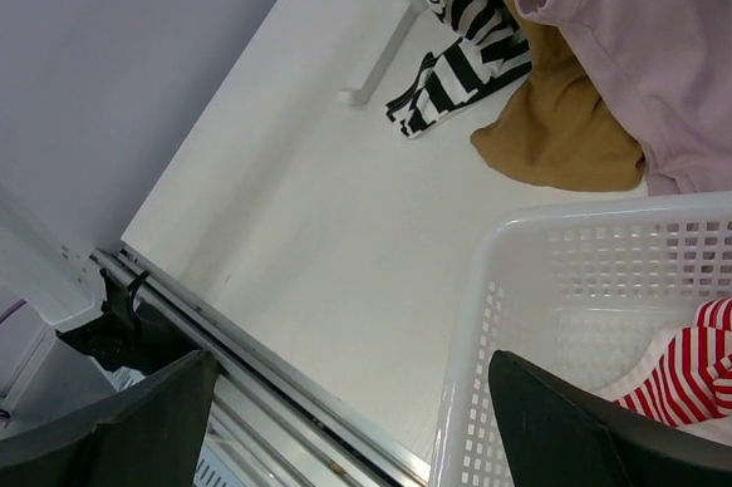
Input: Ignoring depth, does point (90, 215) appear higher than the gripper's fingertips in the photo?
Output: yes
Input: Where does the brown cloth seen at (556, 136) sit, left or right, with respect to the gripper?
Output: right
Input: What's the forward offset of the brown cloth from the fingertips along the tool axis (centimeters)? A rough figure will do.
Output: 32 centimeters
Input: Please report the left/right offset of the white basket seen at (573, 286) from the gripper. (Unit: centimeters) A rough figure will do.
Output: right: 17 centimeters
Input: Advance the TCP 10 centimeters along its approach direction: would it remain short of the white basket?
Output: yes
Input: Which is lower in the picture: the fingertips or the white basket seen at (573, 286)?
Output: the fingertips
